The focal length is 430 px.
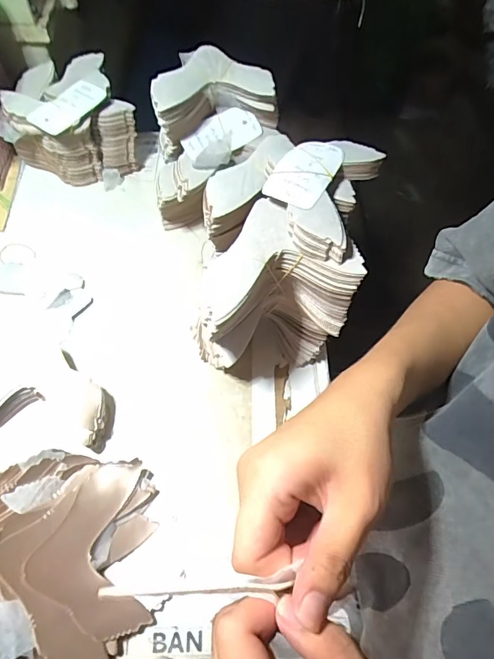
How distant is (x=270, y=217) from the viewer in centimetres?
40.7

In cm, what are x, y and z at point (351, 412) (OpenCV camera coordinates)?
(5.8, 4.6, 23.7)

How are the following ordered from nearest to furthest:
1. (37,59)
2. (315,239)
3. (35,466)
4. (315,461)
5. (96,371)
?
(315,461) → (315,239) → (35,466) → (96,371) → (37,59)

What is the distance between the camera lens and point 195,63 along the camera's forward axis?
0.510 meters

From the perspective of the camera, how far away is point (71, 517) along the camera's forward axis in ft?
1.333

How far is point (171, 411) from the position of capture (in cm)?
50.8

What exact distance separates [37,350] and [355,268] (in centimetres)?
37.9

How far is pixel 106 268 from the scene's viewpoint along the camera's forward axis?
0.591 metres

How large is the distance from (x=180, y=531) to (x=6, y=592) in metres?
0.159

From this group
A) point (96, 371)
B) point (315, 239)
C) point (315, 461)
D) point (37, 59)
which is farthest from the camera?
point (37, 59)

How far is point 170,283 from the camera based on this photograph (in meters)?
0.600

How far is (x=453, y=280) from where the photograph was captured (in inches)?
14.06

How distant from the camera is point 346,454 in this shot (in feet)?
0.728

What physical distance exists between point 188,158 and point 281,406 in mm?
321

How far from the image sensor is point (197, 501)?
18.18 inches

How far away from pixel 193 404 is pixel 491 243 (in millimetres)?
348

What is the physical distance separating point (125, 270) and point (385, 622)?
1.626 feet

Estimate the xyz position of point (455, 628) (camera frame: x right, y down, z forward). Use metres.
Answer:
(0.122, 0.175, 0.244)

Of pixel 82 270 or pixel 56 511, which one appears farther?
pixel 82 270

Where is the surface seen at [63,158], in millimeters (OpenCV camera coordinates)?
(-257, -239, 608)

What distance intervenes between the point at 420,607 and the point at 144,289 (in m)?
0.471

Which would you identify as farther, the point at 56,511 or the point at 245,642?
the point at 56,511

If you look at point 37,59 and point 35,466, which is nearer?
point 35,466
